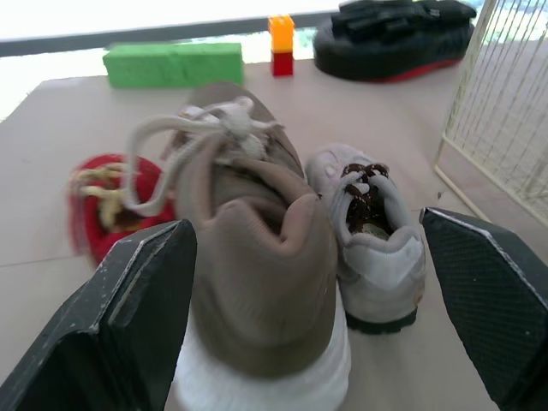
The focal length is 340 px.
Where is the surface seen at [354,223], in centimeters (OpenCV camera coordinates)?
(5.0, 1.2, 21.6)

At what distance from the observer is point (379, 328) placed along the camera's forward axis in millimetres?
195

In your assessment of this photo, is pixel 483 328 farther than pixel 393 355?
No

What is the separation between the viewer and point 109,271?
65 mm

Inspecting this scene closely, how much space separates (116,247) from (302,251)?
5.5cm

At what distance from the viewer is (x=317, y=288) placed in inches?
4.42

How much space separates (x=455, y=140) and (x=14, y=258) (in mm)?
365

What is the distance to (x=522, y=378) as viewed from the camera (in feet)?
0.203

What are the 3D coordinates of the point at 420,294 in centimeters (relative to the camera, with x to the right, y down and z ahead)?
(8.4, 5.2, 19.7)

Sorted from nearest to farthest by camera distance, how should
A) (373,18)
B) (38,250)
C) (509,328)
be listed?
(509,328) → (38,250) → (373,18)

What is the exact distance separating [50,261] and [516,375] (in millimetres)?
264

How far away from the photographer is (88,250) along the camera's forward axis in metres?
0.208

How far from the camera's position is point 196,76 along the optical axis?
0.455m

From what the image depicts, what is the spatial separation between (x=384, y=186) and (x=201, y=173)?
123mm

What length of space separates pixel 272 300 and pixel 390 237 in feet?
0.337

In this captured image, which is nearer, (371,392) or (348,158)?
(371,392)

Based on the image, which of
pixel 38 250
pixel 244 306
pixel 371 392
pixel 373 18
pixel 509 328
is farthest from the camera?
pixel 373 18

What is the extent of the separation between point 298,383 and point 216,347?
0.121ft

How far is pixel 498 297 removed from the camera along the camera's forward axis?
6.7 centimetres

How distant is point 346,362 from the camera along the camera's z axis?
16.2 cm

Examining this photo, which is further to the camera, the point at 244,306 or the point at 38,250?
the point at 38,250

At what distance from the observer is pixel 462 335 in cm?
8.1

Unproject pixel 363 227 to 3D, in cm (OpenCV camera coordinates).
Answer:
(5.5, 1.4, 21.6)
